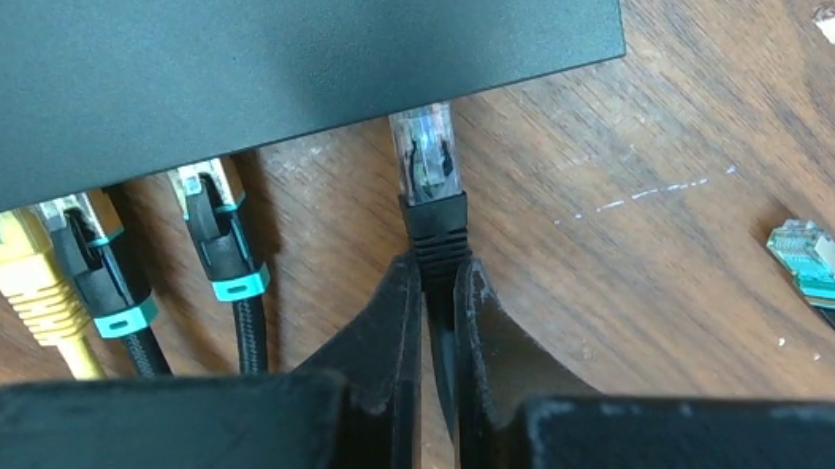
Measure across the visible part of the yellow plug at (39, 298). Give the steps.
True span ≈ 1.3 cm
Endpoints: (17, 310), (70, 283)
Apparent span = √((70 - 17)² + (310 - 283)²) = 59 px
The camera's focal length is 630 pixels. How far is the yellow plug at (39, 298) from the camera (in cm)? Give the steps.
Depth = focal length · true span / apparent span = 630 · 1.3 / 59 = 13.9 cm
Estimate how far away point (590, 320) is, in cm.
16.0
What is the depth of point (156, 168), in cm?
11.6
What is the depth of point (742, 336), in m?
0.16
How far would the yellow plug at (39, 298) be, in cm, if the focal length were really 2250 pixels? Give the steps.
Depth = focal length · true span / apparent span = 2250 · 1.3 / 59 = 49.6 cm
